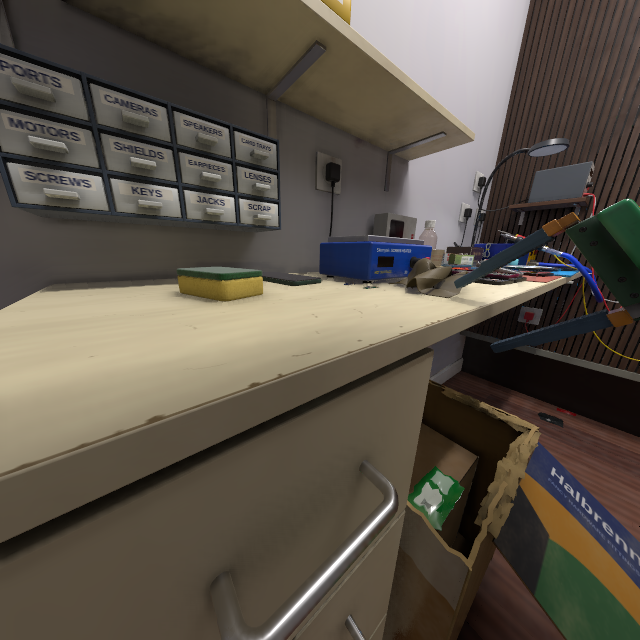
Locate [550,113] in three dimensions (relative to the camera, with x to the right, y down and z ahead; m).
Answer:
(1.043, -0.934, 1.038)

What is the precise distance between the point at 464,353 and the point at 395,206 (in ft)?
4.163

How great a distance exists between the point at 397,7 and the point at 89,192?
902 mm

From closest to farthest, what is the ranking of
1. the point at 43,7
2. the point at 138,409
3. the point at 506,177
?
1. the point at 138,409
2. the point at 43,7
3. the point at 506,177

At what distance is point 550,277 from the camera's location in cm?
63.5

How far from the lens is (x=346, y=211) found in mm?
671

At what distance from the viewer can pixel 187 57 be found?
38.0 centimetres

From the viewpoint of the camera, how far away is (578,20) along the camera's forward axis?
36.98 inches

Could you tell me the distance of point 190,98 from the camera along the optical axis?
0.398 metres

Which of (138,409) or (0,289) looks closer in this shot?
(138,409)

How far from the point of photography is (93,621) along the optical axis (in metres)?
0.084

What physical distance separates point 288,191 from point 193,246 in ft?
0.839

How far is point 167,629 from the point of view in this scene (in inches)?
4.14

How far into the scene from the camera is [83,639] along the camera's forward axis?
0.274 ft

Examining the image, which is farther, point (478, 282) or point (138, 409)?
point (478, 282)

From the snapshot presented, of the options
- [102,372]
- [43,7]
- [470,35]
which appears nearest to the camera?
[102,372]

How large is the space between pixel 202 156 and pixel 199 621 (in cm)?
47.1

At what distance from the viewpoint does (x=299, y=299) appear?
282 millimetres

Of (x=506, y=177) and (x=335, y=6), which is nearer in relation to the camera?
(x=335, y=6)

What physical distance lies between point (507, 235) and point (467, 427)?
94.3 centimetres

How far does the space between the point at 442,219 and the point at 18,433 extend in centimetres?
123.7

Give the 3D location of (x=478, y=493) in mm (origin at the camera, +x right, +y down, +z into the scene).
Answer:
(426, 467, 617)

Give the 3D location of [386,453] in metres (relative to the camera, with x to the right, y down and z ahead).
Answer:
(0.060, 0.120, 0.205)
